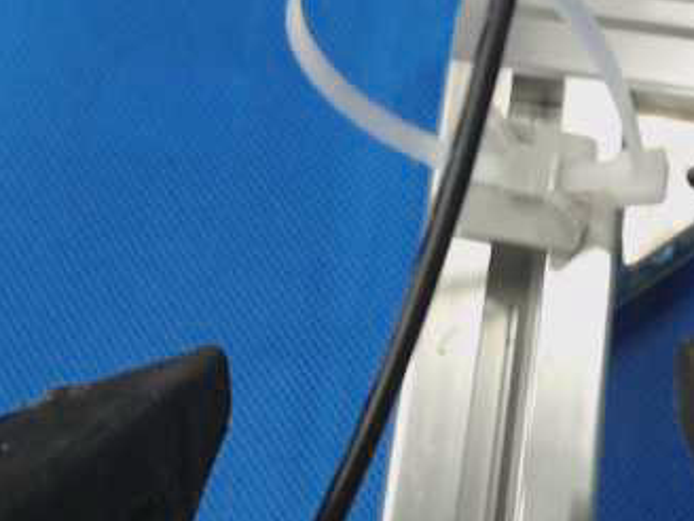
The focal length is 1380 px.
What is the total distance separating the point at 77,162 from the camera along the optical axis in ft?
0.81

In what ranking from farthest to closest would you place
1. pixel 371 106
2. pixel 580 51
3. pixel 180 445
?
1. pixel 580 51
2. pixel 371 106
3. pixel 180 445

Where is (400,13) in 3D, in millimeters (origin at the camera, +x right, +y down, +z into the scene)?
(10, -46, 260)

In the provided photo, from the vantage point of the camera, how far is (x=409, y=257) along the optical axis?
0.24 m

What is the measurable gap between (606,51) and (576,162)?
0.089 feet

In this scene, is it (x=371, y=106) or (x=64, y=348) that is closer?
(x=371, y=106)

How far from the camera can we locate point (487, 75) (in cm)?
16.9

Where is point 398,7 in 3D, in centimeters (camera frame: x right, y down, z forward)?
(1.0, -4.8, 26.1)

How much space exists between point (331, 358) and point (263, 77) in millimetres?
57

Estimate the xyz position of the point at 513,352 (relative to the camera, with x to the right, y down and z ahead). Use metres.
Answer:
(0.025, 0.014, 0.205)

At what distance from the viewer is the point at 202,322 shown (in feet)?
0.76

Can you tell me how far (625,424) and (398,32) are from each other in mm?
86

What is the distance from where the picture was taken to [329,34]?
10.17 inches

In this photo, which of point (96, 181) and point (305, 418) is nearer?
point (305, 418)

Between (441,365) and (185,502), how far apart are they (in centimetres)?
5.9

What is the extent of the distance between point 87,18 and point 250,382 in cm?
7.9

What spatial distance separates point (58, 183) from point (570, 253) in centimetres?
9.4

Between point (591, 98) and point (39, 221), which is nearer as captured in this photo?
point (591, 98)

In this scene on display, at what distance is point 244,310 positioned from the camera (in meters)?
0.23

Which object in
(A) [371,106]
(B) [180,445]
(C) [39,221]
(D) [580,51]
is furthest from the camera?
(C) [39,221]

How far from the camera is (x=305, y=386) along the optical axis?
0.23 metres

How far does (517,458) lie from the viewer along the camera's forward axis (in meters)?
0.20

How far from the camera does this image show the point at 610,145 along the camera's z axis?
0.21 metres
